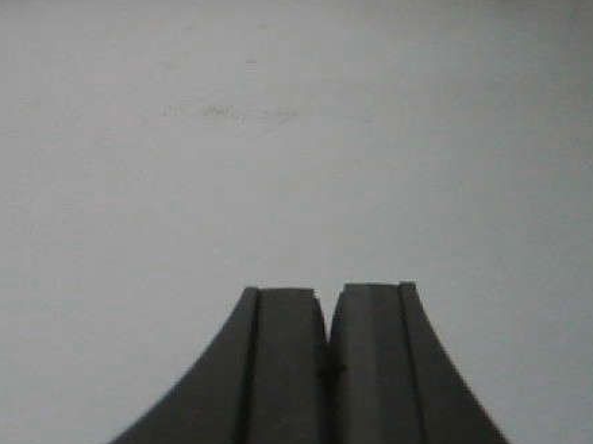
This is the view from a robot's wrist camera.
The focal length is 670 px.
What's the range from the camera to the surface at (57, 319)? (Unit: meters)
Its depth is about 1.47 m.
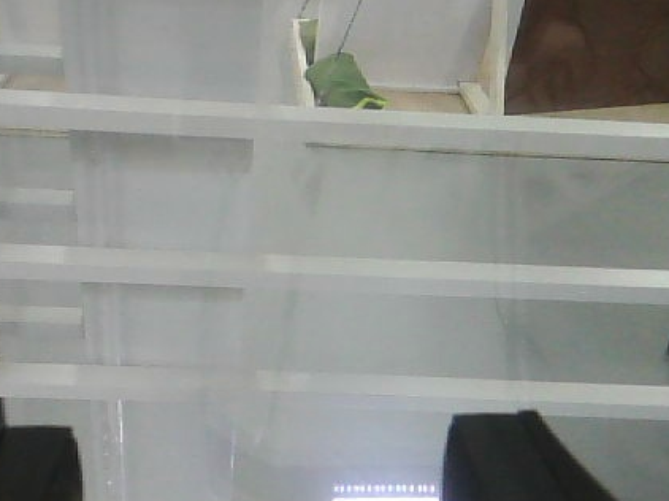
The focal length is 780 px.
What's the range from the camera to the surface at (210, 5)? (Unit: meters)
Its depth is about 0.32 m.
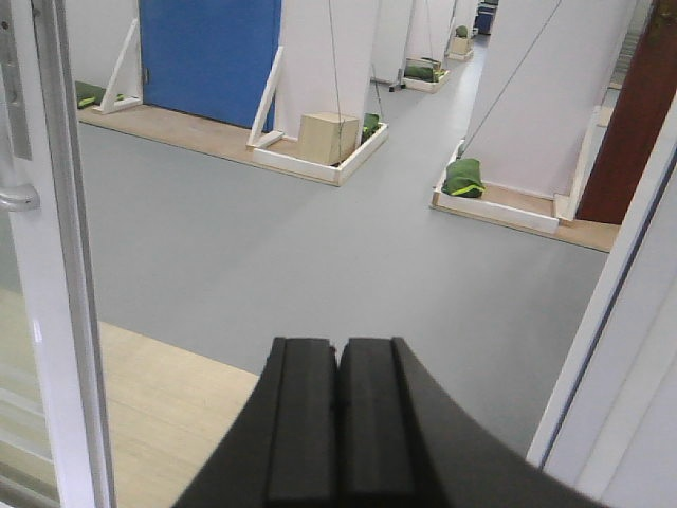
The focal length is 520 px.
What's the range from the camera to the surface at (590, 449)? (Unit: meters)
Its depth is about 0.56 m.
